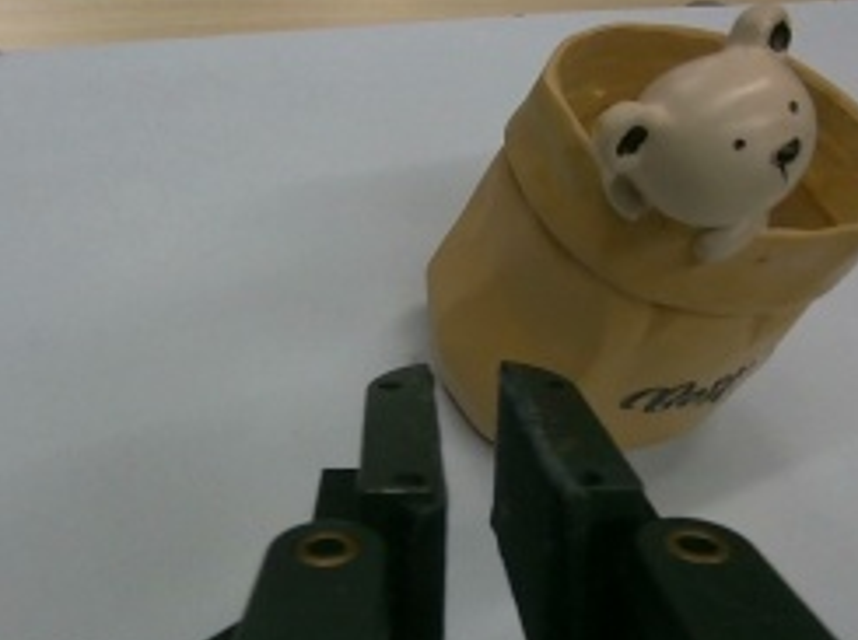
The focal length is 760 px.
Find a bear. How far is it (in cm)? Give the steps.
Location: (712, 127)
Edge pixels: (671, 71), (770, 211)
Apparent size = √((770 − 671)² + (211 − 71)²) = 171 px
True size ≈ 2.7 cm
Depth = focal length × true size ÷ apparent size = 760 × 2.7 ÷ 171 = 12.0 cm
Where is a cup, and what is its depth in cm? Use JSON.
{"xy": [660, 246], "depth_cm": 13.1}
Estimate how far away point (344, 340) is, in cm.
19.7
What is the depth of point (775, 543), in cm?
18.5
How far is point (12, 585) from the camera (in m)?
0.144
